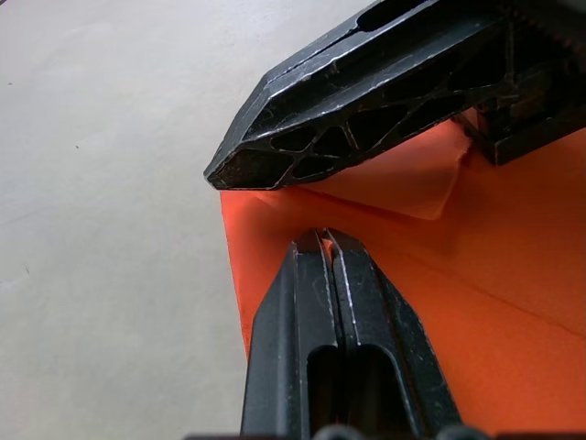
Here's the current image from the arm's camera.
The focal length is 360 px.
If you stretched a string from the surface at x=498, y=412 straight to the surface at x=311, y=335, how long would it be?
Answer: ~5.0 centimeters
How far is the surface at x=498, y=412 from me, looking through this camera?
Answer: ~7.7 centimeters
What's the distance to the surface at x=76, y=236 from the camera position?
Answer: ~12.6 centimeters
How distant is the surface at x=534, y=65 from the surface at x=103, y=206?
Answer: ~13.6 centimeters
